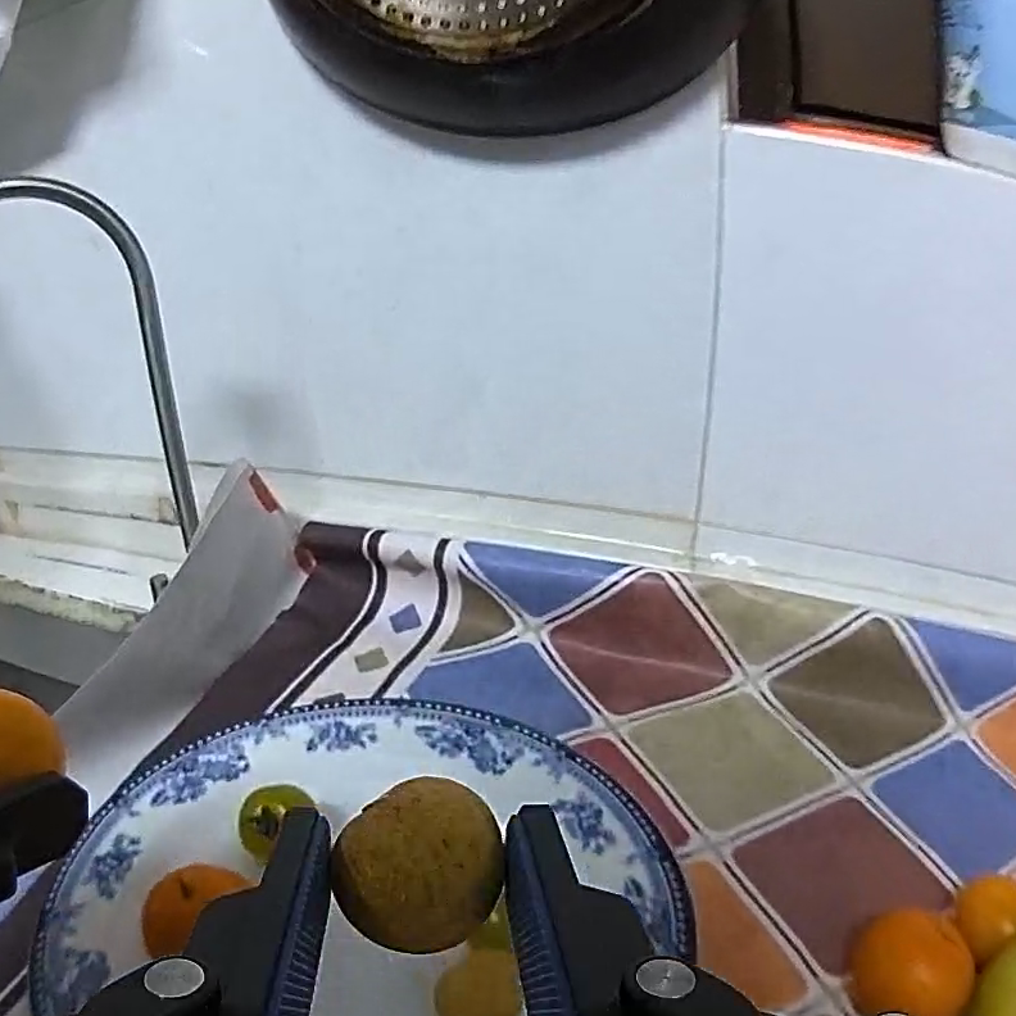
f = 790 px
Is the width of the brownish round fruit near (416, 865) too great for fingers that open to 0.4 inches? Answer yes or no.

yes

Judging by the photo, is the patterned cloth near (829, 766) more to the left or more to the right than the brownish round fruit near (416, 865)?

right

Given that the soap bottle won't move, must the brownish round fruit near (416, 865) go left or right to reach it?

right

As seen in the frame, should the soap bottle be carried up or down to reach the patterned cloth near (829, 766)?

down

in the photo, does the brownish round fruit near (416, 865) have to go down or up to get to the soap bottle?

up

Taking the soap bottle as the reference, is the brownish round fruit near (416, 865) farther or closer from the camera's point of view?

closer

